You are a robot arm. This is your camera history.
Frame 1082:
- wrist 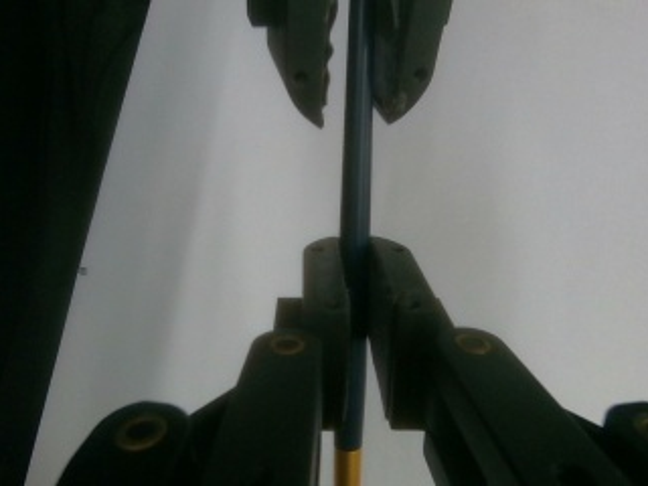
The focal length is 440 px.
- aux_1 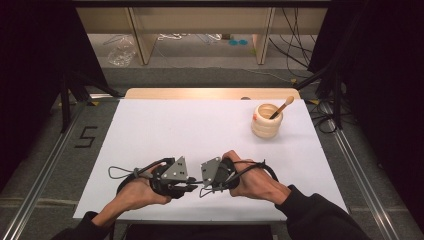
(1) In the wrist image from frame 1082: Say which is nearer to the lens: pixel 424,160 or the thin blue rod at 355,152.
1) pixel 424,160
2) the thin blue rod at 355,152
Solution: 2) the thin blue rod at 355,152
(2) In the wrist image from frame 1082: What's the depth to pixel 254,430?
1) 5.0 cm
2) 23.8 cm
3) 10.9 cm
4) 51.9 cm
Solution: 1) 5.0 cm
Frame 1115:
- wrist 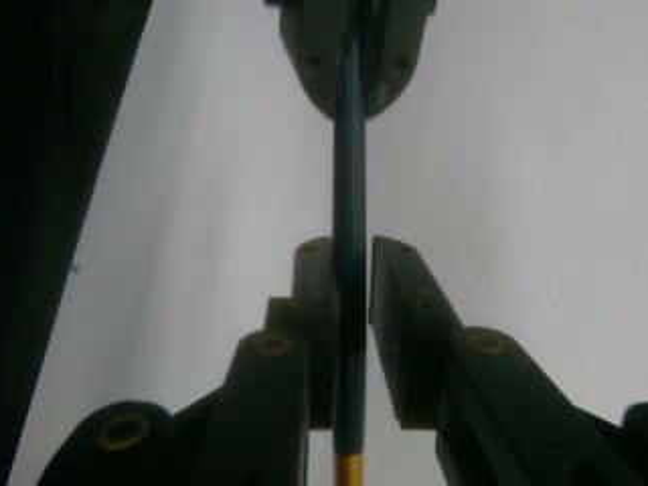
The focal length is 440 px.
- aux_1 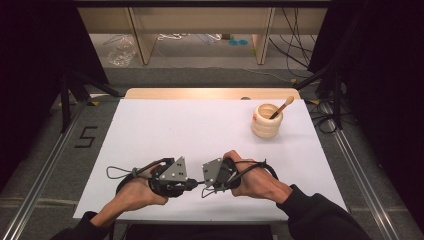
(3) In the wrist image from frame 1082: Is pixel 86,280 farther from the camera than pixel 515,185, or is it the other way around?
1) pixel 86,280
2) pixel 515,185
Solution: 2) pixel 515,185
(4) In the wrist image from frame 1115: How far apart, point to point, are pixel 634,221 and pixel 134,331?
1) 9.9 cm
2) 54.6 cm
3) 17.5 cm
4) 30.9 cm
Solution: 4) 30.9 cm
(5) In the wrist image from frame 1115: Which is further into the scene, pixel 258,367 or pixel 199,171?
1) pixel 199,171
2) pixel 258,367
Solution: 1) pixel 199,171
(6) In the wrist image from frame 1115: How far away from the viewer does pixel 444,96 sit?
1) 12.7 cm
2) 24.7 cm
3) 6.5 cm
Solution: 2) 24.7 cm
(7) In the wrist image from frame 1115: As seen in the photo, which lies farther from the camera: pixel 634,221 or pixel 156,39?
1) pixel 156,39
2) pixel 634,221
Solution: 2) pixel 634,221
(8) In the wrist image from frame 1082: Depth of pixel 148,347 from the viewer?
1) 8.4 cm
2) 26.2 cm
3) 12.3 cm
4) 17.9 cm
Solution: 4) 17.9 cm
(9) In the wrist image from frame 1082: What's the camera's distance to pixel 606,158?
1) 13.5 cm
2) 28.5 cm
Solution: 2) 28.5 cm
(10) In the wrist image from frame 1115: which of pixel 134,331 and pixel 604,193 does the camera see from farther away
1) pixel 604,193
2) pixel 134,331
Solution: 1) pixel 604,193
